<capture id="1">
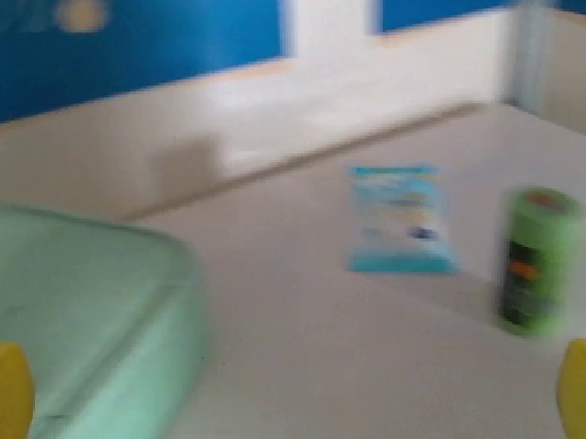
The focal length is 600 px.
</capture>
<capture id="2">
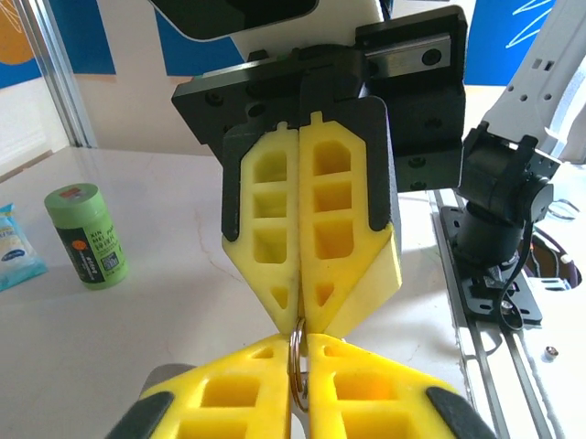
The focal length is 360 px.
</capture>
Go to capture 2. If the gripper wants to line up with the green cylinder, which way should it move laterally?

left

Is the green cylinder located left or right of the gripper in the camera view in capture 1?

right

